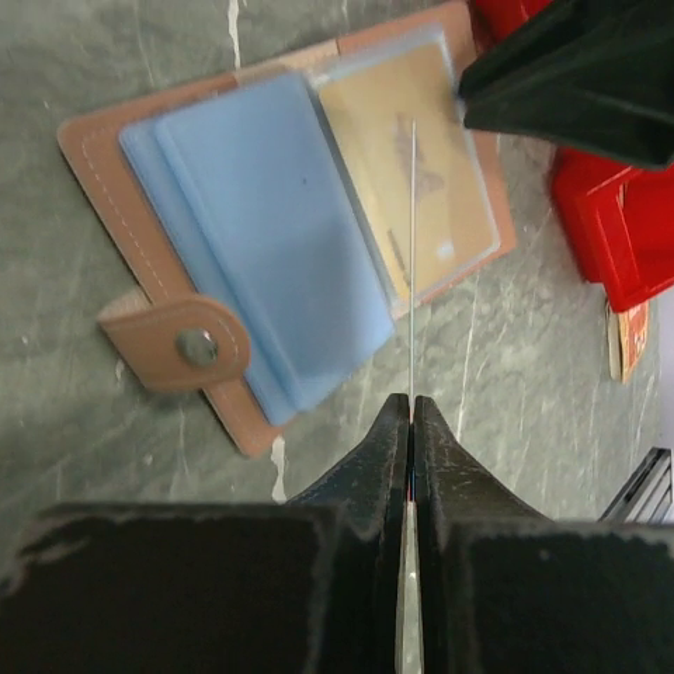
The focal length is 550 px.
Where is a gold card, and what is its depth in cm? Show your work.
Location: (402, 83)
Opposite edges: (374, 49), (460, 272)
Span in the image = √((460 - 374)² + (272 - 49)²) = 239 px
Real span ≈ 9.2 cm
Depth = focal length · real span / span in the image = 550 · 9.2 / 239 = 21.2 cm
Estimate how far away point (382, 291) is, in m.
0.208
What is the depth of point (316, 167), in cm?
18.0
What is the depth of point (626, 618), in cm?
3.0
